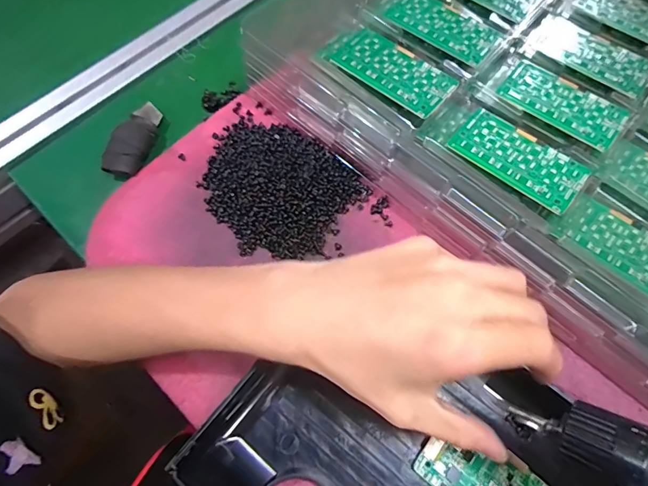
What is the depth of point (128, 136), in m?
0.361
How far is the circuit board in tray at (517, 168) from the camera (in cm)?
31.4
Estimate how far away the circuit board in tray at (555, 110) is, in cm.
33.8
